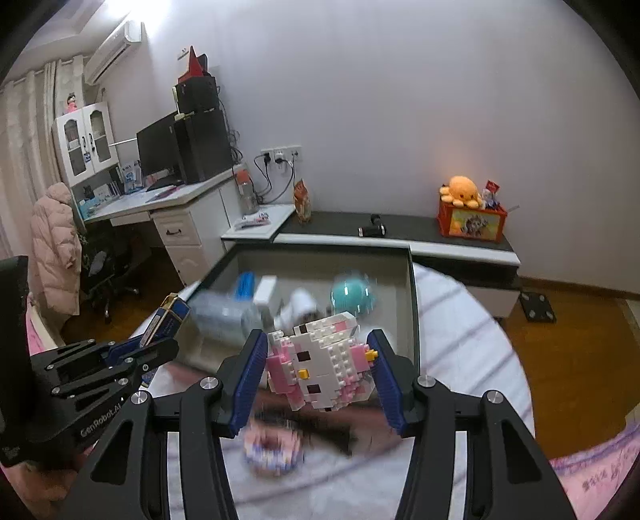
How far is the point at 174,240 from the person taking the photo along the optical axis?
3.708ft

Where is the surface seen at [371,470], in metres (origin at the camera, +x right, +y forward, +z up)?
(0.049, 0.161, -0.171)

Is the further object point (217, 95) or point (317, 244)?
point (217, 95)

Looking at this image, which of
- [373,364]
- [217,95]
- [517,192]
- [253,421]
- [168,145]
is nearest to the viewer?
[373,364]

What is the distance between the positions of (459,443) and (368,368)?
16.8 cm

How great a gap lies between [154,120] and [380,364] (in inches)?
83.14

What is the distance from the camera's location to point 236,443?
194 mm

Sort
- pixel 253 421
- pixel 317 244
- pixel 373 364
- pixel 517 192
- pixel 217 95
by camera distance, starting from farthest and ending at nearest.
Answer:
1. pixel 217 95
2. pixel 517 192
3. pixel 317 244
4. pixel 253 421
5. pixel 373 364

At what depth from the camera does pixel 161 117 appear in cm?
127.3

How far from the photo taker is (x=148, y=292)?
1.666m

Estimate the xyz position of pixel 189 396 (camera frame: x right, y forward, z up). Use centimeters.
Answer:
(-4.0, 6.5, -3.9)

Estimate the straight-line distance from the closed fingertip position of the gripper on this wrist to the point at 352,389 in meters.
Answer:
0.032

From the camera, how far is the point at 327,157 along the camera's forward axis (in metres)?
1.209

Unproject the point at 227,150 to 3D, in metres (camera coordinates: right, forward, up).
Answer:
(-0.505, 1.226, 0.709)

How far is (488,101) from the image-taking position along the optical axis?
0.746 metres

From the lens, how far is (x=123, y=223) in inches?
46.71

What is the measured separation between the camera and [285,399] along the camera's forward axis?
0.192 meters

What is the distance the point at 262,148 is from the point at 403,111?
805 mm

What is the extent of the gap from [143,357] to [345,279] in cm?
25.7

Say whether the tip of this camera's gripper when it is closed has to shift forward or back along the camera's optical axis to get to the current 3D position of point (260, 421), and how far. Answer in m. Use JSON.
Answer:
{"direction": "forward", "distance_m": 0.066}

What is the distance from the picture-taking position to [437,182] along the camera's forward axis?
1.110 m

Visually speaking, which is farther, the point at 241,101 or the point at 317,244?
the point at 241,101

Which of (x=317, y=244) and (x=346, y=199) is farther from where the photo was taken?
(x=346, y=199)

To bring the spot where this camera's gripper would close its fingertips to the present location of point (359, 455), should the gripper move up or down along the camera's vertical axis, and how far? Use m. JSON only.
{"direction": "down", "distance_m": 0.126}

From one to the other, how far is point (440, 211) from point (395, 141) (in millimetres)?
423

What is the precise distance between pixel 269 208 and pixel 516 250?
1.545 meters

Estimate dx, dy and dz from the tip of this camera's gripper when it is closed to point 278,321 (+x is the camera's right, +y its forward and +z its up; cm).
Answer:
(-4.4, 14.9, -1.8)
